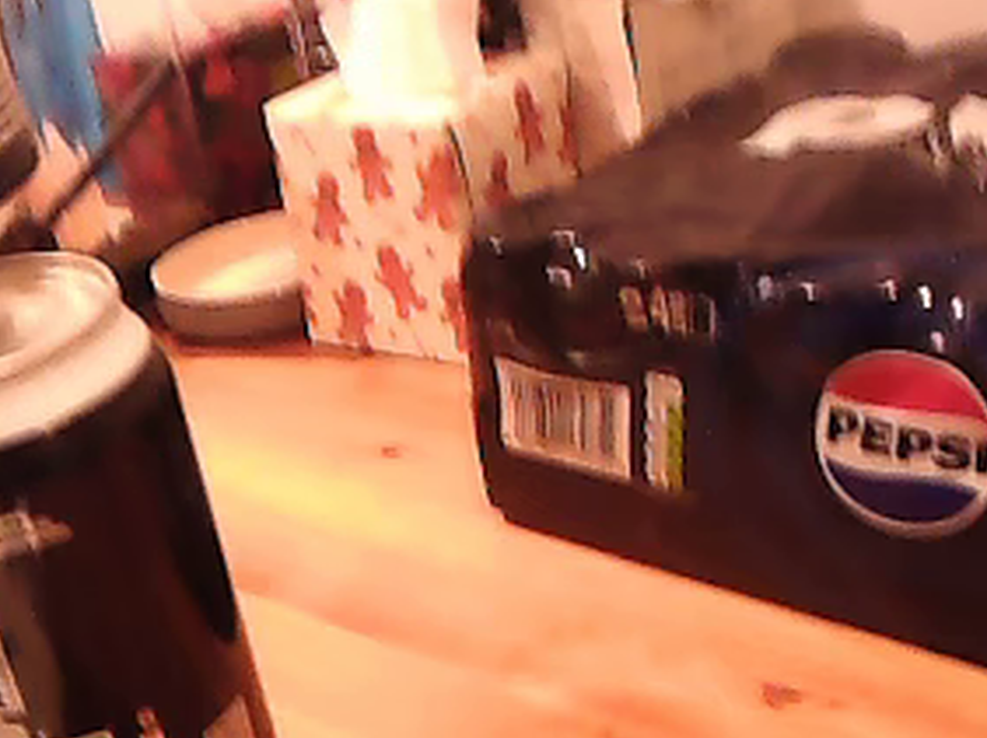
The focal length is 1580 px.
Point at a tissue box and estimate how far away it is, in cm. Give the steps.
Pixel: (390, 187)
Edge pixels: (418, 106), (449, 360)
Apparent span = sqrt((449 - 418)**2 + (360 - 106)**2) = 256 px
Real span ~ 12.0 cm
Distance = focal length * real span / apparent span = 1580 * 12.0 / 256 = 74.1 cm
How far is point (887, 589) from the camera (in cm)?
49.8
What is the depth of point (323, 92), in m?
0.754
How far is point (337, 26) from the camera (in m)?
0.768
